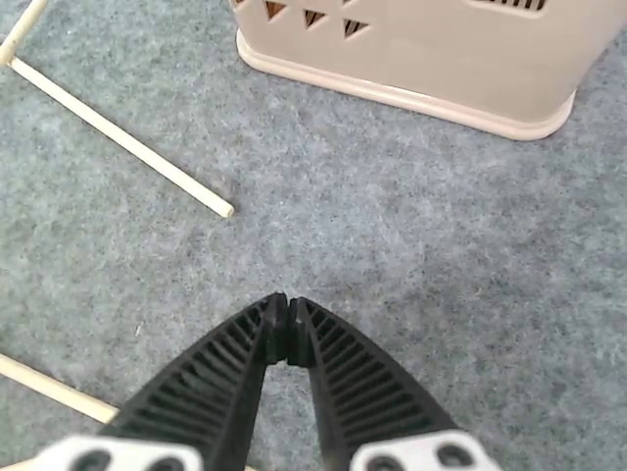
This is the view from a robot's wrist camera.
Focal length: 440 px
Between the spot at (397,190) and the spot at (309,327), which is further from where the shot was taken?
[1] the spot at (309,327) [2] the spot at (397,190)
[2] the spot at (397,190)
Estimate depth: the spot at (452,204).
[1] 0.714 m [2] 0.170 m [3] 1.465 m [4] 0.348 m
[2] 0.170 m
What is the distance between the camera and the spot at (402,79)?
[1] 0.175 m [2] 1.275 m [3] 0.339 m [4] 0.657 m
[1] 0.175 m
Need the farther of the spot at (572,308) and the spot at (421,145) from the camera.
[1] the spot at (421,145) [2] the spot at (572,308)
[1] the spot at (421,145)
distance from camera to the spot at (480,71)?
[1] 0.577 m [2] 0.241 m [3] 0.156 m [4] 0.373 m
[3] 0.156 m
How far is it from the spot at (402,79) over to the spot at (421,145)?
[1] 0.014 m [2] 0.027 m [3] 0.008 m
[2] 0.027 m
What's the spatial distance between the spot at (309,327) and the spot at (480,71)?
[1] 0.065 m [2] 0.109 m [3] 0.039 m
[2] 0.109 m
